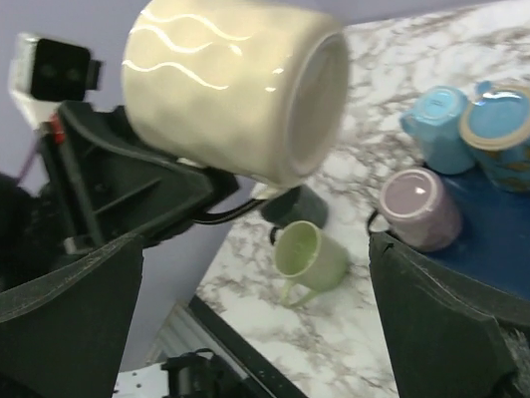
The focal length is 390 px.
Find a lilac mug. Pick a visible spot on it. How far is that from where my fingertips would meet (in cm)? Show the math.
Where the fingertips would meet: pixel (254, 243), depth ≈ 14.9 cm
Lilac mug: pixel (417, 206), depth ≈ 47.3 cm
Forward = object depth − fingertip depth = 47.3 − 14.9 = 32.4 cm
Right of the fingertips ≈ 18.4 cm
Down from the fingertips ≈ -0.1 cm
Total distance = √(forward² + right² + down²) = √(32.4² + 18.4² + (-0.1)²) = 37.3 cm
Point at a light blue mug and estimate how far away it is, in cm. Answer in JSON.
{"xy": [430, 122], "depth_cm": 48.3}
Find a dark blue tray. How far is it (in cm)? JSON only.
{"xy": [521, 244], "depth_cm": 45.9}
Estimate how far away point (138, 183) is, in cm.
23.6
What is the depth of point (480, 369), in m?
0.07
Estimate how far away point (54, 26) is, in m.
0.62
